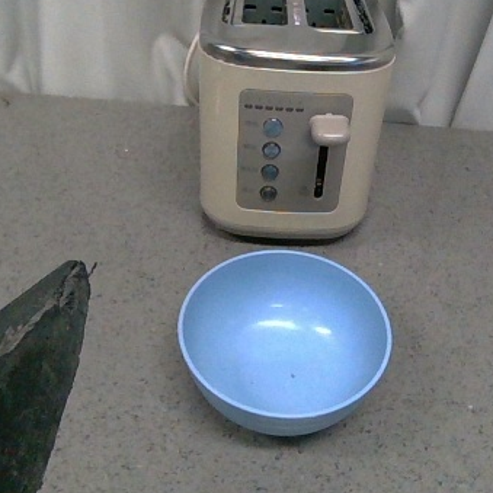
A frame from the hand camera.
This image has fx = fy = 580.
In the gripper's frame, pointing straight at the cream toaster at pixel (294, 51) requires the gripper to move down.
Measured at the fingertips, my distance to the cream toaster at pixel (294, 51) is 33.5 cm.
